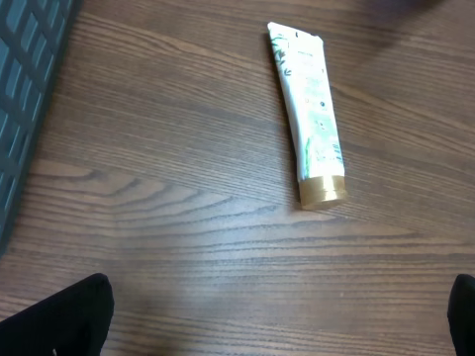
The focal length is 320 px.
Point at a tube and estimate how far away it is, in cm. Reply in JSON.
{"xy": [297, 45], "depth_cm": 35.7}
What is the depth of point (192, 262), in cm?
31.0
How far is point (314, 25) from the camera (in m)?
0.404
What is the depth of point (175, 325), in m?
0.295
